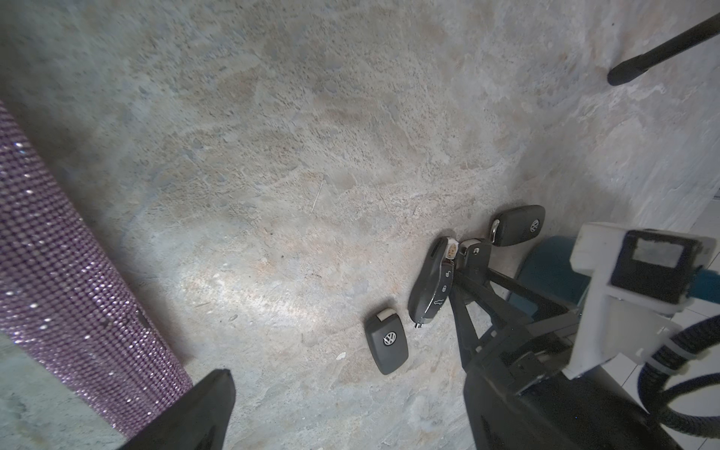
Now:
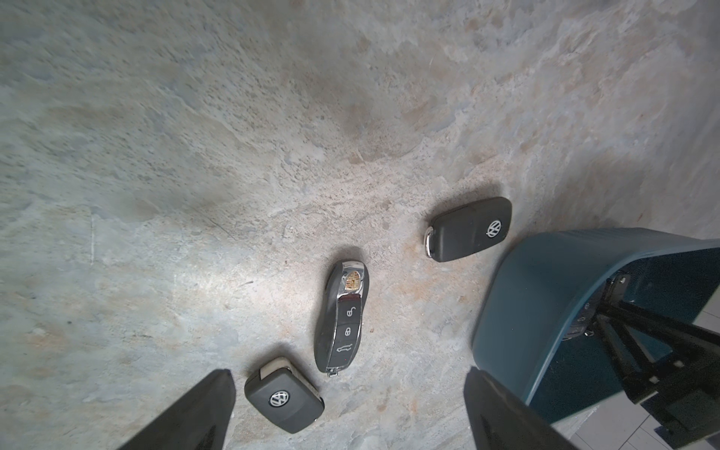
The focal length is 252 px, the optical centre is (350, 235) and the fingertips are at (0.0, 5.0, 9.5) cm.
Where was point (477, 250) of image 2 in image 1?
[521, 240]
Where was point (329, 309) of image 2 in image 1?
[433, 270]
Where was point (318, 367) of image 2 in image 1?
[412, 319]
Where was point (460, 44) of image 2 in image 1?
[530, 102]
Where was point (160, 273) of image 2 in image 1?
[342, 228]
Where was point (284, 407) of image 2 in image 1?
[391, 346]
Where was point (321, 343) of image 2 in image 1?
[423, 297]
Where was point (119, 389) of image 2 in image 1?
[289, 317]
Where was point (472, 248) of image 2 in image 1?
[520, 238]
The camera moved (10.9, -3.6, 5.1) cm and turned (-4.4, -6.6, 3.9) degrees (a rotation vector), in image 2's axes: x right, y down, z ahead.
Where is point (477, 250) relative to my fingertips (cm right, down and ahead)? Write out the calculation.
In image 1: (521, 240)
Lens distortion: small
With the camera's turn undone = (521, 240) rotated by (4.4, 6.6, -3.9) degrees = (567, 206)
Disparity in x = 567 - 477 = 90 px
Pixels from centre = 567 - 350 = 217 px
Depth = (focal length × move right - pixels from centre × move ahead) / disparity = (252 × 10.9 - 217 × 5.1) / 90 = (2746.8 - 1106.7) / 90 = 1640.1 / 90 = 18.2 cm
Right of the camera = (x - centre x) × depth / focal length = (477 - 350) × 18.2 / 252 = 9.2 cm
Down from the camera = (y - centre y) × depth / focal length = (250 - 235) × 18.2 / 252 = 1.1 cm
From the fingertips = (right, down, depth) - fingertips = (9.2, 1.1, 18.2) - (0.0, 5.0, 9.5) = (9.2, -3.9, 8.7) cm
Between the fingers? no
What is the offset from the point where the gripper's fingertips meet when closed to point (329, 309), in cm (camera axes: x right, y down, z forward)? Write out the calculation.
In image 1: (433, 270)
Lens distortion: small
With the camera's turn undone = (433, 270) rotated by (4.4, 6.6, -3.9) degrees = (468, 245)
Disparity in x = 468 - 329 = 139 px
Pixels from centre = 468 - 350 = 118 px
Depth = (focal length × move right - pixels from centre × move ahead) / disparity = (252 × 10.9 - 118 × 5.1) / 139 = (2746.8 - 601.8) / 139 = 2145 / 139 = 15.4 cm
Right of the camera ≈ -1.3 cm
Down from the camera ≈ 4.2 cm
From the fingertips = (right, down, depth) - fingertips = (-1.3, 4.2, 15.4) - (0.0, 5.0, 9.5) = (-1.3, -0.8, 5.9) cm
Between the fingers? no
